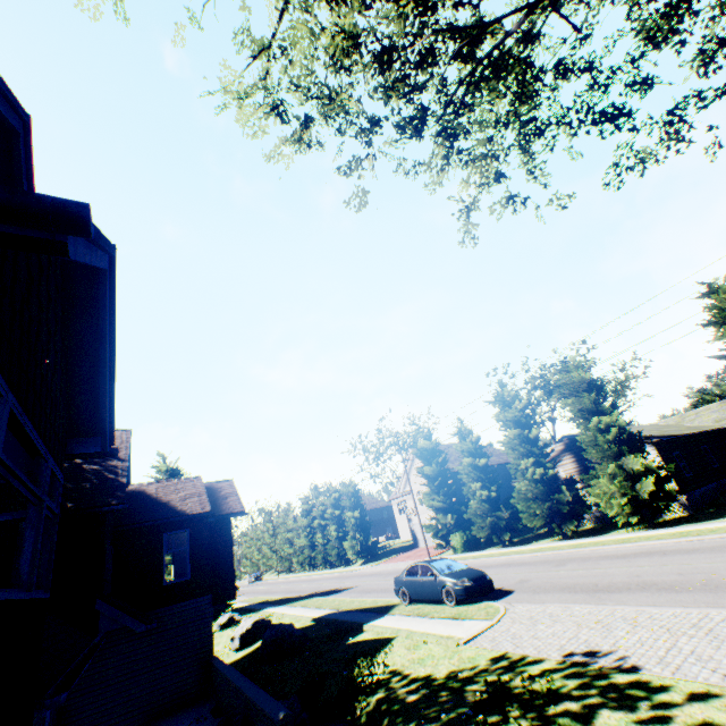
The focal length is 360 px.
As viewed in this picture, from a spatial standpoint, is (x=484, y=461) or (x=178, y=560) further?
(x=484, y=461)

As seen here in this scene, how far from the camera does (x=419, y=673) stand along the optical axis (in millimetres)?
8906

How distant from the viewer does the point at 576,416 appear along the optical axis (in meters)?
23.7

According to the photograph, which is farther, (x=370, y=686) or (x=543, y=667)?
(x=370, y=686)

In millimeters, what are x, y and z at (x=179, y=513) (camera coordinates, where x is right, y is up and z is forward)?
(-8461, -6942, 16766)

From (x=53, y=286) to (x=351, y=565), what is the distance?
5232 cm

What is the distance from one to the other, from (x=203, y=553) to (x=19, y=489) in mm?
15301

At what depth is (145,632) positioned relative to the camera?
14.4 m

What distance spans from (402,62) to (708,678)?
50.3 feet

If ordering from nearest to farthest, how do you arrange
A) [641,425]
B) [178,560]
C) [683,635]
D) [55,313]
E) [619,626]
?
[55,313] → [683,635] → [619,626] → [178,560] → [641,425]

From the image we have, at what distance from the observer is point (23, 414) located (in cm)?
354

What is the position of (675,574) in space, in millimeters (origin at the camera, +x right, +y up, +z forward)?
(9807, -6639, 11391)

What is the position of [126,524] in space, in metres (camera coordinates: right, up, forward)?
(-10.14, -6.93, 15.56)

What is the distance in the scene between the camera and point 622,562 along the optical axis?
14672mm

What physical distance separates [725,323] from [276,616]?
3007 cm

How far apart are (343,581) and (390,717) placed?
29.2 meters

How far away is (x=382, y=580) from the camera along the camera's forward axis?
27.4 metres

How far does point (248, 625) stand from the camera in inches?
771

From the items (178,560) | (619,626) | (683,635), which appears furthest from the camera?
(178,560)

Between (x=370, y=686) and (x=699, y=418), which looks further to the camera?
(x=699, y=418)

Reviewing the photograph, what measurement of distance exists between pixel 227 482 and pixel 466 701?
54.7ft

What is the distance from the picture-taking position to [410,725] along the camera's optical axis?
6.82m

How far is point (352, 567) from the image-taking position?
4528 centimetres
